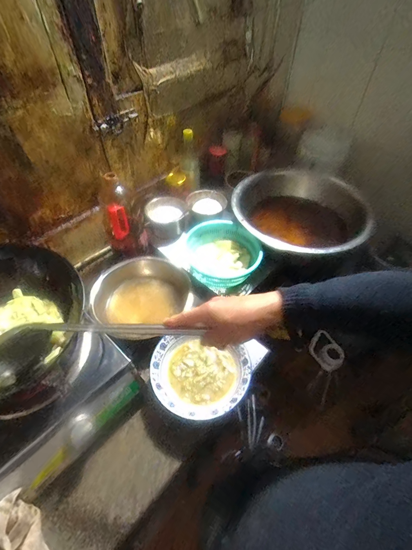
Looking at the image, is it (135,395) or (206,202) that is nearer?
(135,395)

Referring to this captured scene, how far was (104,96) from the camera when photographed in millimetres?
711

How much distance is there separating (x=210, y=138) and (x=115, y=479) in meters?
1.090

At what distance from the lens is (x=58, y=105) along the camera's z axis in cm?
64.9

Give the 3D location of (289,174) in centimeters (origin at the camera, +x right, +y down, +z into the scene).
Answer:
(31.7, -38.0, 110.6)

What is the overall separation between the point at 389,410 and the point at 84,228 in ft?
2.779

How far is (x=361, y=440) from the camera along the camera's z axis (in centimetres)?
50.1

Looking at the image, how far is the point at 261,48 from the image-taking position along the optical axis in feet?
3.278

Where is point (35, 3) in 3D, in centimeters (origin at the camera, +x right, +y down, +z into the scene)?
(-30.7, -48.7, 52.4)

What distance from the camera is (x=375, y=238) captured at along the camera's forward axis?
120.1cm

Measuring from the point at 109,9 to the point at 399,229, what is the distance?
112.2 centimetres

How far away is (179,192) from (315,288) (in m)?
0.674

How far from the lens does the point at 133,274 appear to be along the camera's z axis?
31.40 inches

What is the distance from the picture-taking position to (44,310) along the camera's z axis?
637mm

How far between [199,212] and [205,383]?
0.559 m

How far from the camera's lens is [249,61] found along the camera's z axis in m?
1.022

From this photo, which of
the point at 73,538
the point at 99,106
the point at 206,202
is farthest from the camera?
the point at 206,202

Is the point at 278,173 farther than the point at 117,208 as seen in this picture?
Yes

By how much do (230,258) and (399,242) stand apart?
0.725m

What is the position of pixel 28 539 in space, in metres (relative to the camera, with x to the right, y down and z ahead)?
(-0.292, 0.434, 0.479)

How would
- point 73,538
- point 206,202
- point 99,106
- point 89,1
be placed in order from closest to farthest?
1. point 73,538
2. point 89,1
3. point 99,106
4. point 206,202

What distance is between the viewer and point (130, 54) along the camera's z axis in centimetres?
71.7

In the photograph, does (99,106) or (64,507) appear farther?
(99,106)
